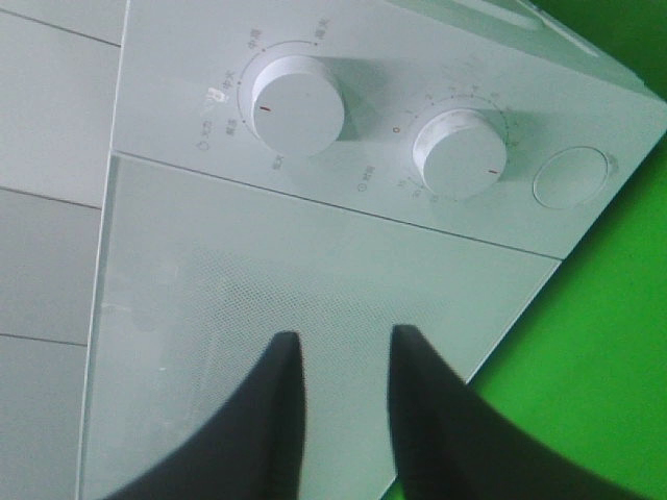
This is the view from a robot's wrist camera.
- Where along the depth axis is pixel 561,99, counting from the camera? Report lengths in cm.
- Around 21.6 centimeters
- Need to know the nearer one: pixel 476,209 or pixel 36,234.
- Pixel 476,209
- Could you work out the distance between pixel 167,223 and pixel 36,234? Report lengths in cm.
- Around 41.6 centimeters
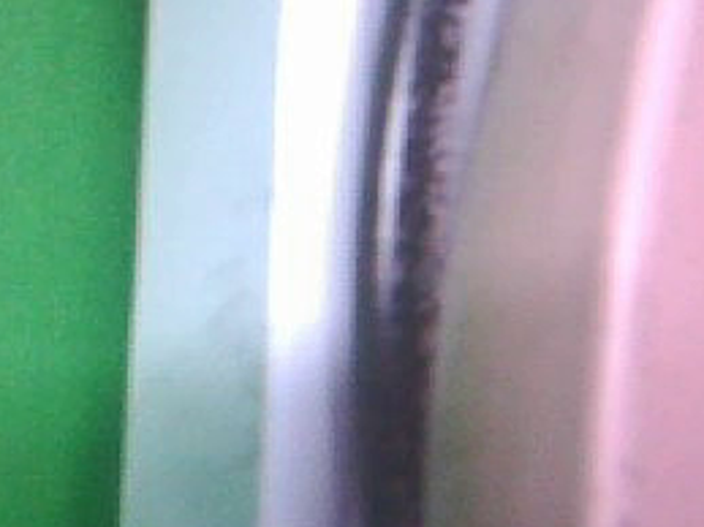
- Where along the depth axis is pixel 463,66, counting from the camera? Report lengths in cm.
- Around 10.3 centimeters
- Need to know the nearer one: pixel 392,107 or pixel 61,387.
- Pixel 392,107
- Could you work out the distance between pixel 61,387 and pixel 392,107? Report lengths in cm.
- Around 5.6 centimeters
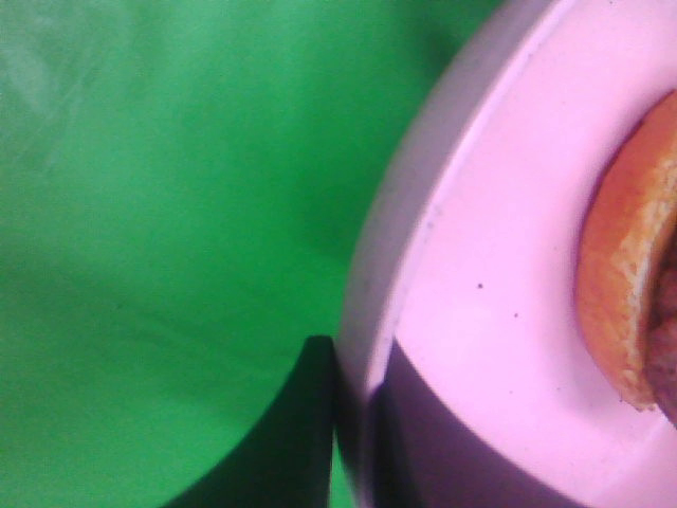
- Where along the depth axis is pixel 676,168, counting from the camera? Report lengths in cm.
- Around 13.6 centimeters
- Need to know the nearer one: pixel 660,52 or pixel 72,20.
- Pixel 660,52
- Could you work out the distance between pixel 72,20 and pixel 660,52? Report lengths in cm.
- Around 16.7 centimeters
